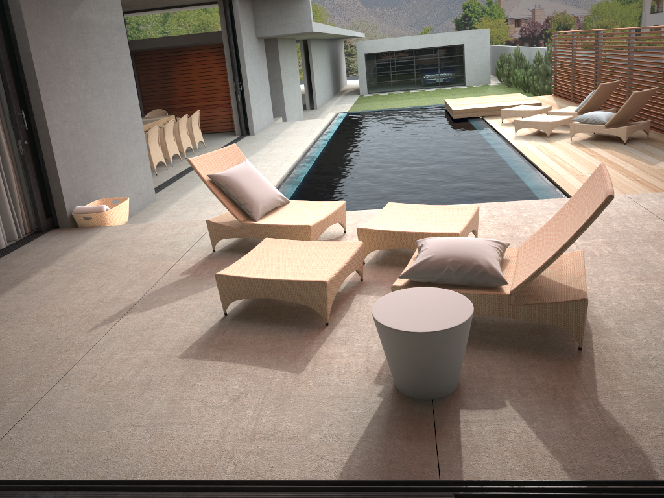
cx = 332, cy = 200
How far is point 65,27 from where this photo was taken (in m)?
6.33

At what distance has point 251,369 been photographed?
3.05 metres

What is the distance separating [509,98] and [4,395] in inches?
536

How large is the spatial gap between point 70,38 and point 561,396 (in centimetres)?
614

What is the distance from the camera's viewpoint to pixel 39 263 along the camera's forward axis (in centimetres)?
512

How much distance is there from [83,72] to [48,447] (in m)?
5.09

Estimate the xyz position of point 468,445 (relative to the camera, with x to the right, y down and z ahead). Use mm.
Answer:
(555, 997, 2332)

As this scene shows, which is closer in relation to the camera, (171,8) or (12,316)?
(12,316)

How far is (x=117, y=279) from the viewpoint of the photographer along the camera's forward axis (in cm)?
454

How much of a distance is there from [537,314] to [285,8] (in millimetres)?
13130

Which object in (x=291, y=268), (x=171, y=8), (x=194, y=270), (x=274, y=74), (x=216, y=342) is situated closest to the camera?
(x=216, y=342)

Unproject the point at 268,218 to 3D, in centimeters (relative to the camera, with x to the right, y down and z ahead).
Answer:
(-54, 15, 485)

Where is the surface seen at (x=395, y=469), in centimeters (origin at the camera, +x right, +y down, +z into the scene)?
(25, 105, 224)

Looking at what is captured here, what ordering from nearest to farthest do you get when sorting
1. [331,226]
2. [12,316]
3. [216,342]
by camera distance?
[216,342] → [12,316] → [331,226]

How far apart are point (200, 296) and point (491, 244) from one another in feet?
6.73

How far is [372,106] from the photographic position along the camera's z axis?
2410cm

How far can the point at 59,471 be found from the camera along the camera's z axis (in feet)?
7.94

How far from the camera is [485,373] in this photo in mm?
2813

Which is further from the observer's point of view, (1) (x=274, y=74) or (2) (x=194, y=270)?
(1) (x=274, y=74)

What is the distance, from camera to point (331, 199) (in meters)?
7.53

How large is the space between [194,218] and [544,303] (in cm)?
516

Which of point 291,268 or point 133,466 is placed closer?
point 133,466

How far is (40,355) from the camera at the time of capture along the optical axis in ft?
11.3
